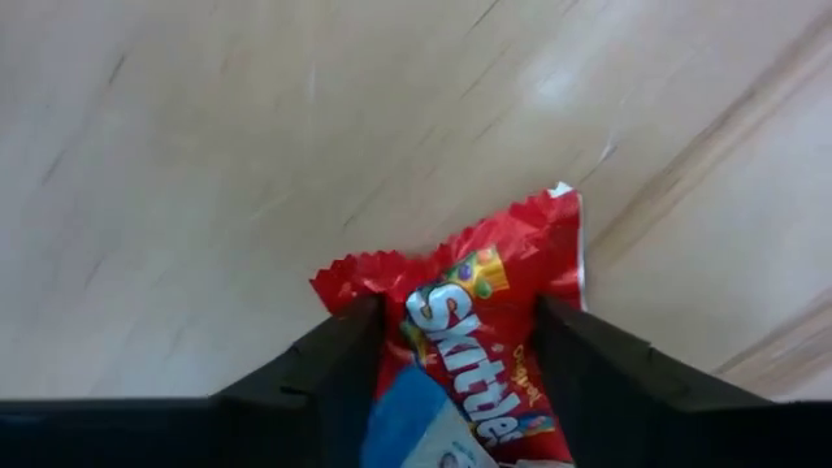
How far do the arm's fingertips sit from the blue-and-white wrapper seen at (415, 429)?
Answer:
3.0 centimetres in a straight line.
